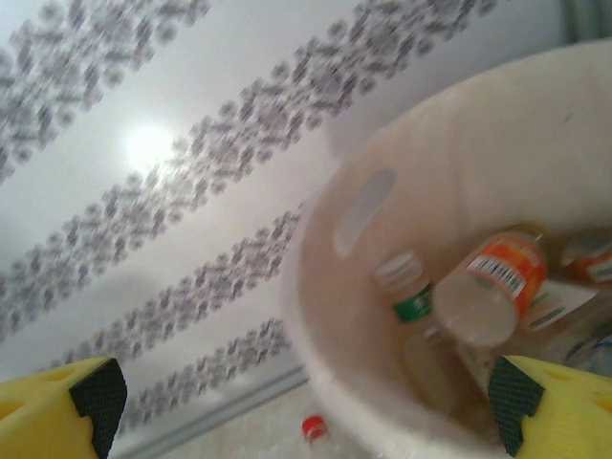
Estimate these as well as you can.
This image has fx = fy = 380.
Input: Between the orange-label bottle and the cream-white bin near (325, 288), which object is the farther one from the gripper's fingertips?
Output: the orange-label bottle
Input: If the robot picked up the red cap near (313, 425), which horizontal direction would it need to carry it to reach the orange-label bottle?
Output: right
Input: To be at the red cap near (313, 425), must the orange-label bottle go farther from the camera or closer to it?
Output: farther
